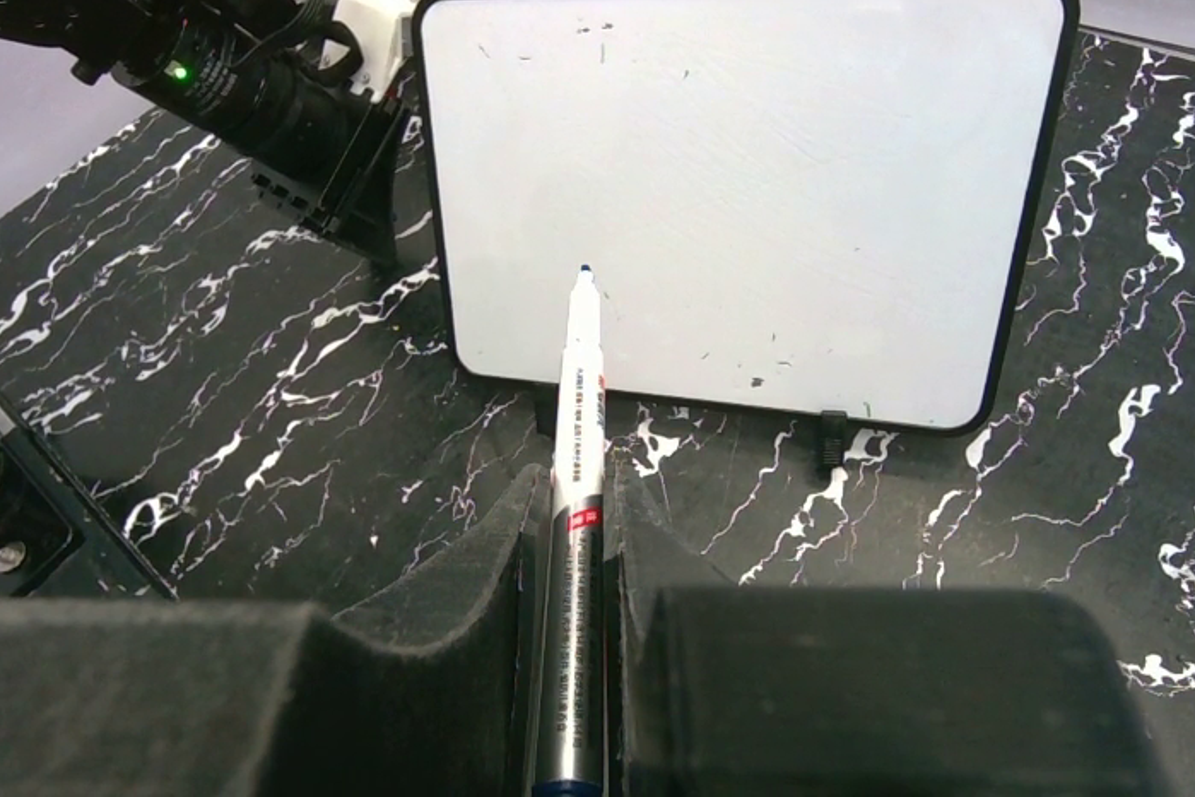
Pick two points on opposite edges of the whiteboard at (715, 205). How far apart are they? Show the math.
Physical span ≈ 29.3 cm
Endpoints: (435, 205), (1033, 205)
Apparent span = 1033 - 435 = 598 px
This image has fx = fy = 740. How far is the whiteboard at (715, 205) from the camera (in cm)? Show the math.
Distance = focal length × physical span / apparent span = 740 × 29.3 / 598 = 36.3 cm
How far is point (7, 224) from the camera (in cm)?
63.4
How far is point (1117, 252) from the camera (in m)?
0.448
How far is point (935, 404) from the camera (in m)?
0.370
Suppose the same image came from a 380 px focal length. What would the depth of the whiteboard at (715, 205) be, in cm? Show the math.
Distance = focal length × physical span / apparent span = 380 × 29.3 / 598 = 18.6 cm
